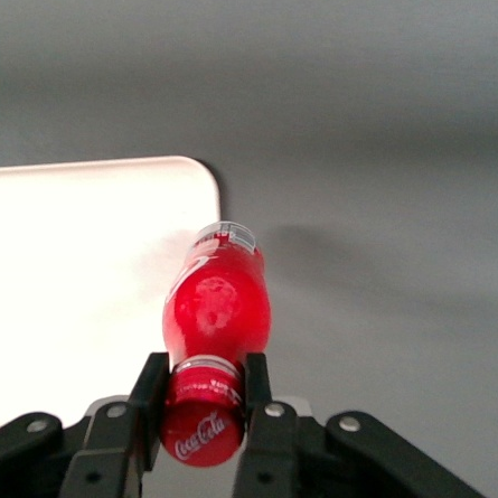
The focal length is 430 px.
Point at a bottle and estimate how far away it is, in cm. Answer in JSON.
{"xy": [216, 310], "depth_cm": 16.8}
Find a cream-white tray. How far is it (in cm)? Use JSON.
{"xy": [17, 282], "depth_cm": 41.7}
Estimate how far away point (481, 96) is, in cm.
34.6
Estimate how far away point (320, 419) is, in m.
0.399
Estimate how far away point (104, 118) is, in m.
0.387
